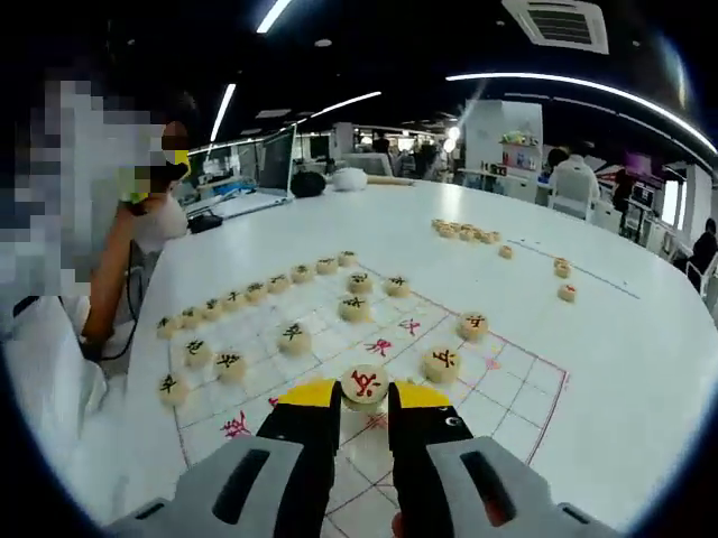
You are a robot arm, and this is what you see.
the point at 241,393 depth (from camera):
0.14m
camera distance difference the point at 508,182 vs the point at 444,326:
2.40m
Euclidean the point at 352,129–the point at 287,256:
5.71m
